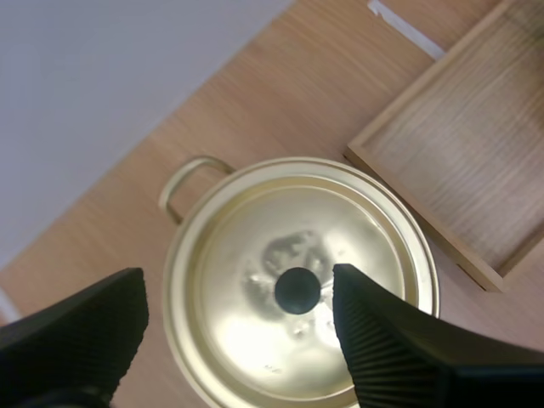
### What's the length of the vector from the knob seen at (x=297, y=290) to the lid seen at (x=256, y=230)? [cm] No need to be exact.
roughly 6 centimeters

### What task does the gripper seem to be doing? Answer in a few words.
Grasping a pot lid's knob

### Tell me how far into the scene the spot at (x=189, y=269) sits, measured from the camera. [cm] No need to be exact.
roughly 22 centimeters

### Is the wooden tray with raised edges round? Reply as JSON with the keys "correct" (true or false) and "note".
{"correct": false, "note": "The wooden tray has straight edges and a square corner, so it is not round."}

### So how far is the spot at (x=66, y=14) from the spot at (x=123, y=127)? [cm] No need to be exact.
roughly 16 centimeters

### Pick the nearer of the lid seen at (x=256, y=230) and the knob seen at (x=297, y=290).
the knob

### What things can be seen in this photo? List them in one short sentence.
There is a gold-coloured pot with a lid and a dark knob, a wooden tray, a wood-look surface with a strip of white tape, and two black gripper fingers.

